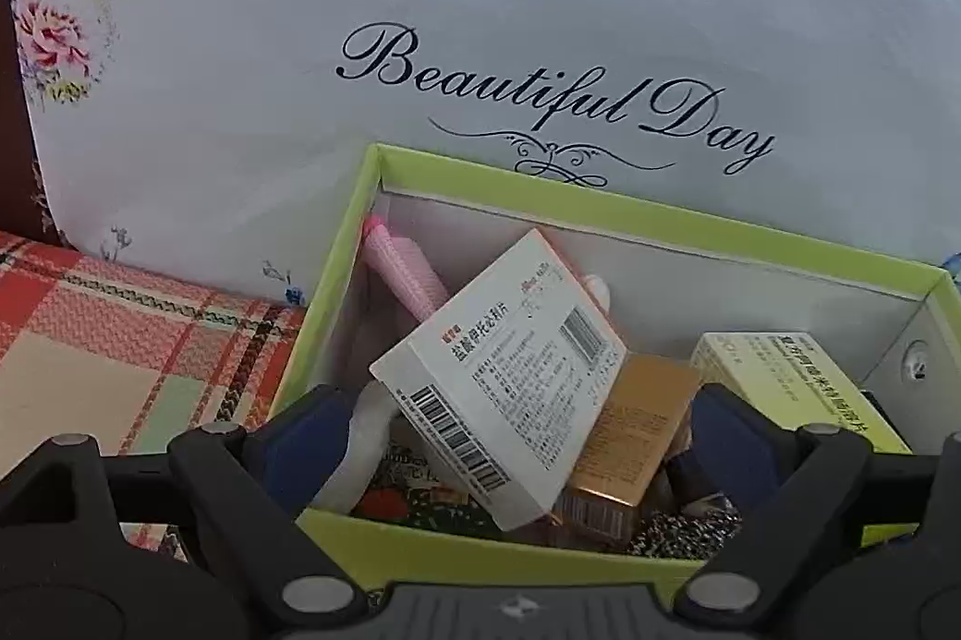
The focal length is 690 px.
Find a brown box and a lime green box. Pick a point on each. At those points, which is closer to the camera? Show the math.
Brown box: at (653, 392), depth ≈ 25.1 cm
Lime green box: at (684, 274), depth ≈ 29.1 cm
Comparison: 25.1 < 29.1
Closer: brown box
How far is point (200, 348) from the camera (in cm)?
27.4
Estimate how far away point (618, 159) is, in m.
0.267
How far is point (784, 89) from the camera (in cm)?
24.5
